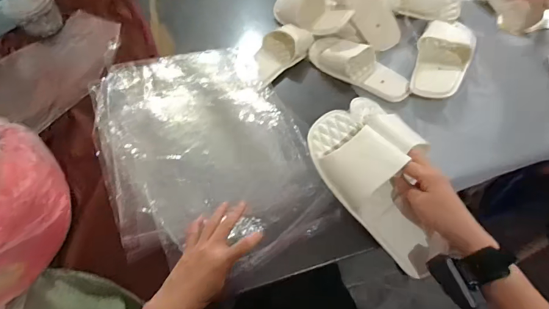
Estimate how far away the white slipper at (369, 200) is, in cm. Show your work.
Edge pixels: (310, 128), (429, 257)
Physical size across the line of sight ≈ 26.3 cm
Apparent size = sqrt((429 - 310)^2 + (257 - 128)^2) = 176 px
Focal length ≈ 350 px
Distance from the camera = focal length * physical size / apparent size = 350 * 26.3 / 176 = 52.3 cm
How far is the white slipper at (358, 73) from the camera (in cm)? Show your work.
Edge pixels: (310, 47), (409, 92)
Physical size across the line of sight ≈ 23.3 cm
Apparent size = sqrt((409 - 310)^2 + (92 - 47)^2) = 109 px
Distance from the camera = focal length * physical size / apparent size = 350 * 23.3 / 109 = 74.8 cm
